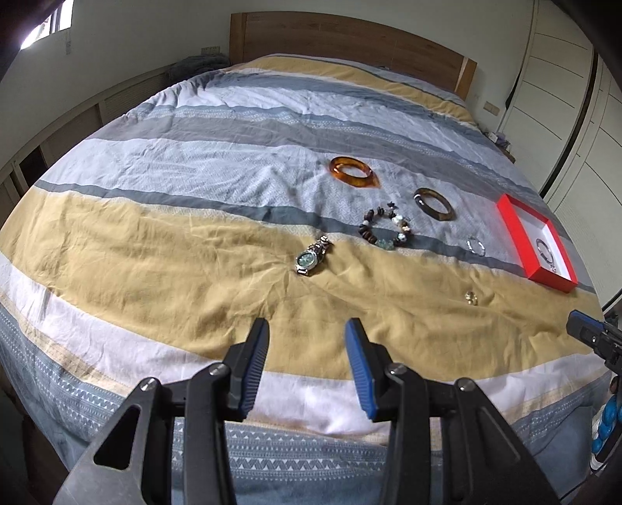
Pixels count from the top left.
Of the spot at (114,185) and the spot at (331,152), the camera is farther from the spot at (331,152).
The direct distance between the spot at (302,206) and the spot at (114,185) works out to 32 cm.
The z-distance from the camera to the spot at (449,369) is 19 cm.
